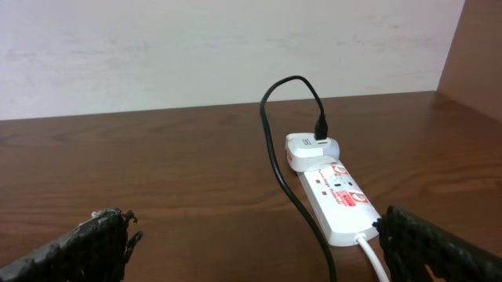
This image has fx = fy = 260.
The distance between the camera and the white adapter seen at (347, 215) comes out to 285 mm.
A ruler laid along the white adapter seen at (347, 215) would read about 152 mm.
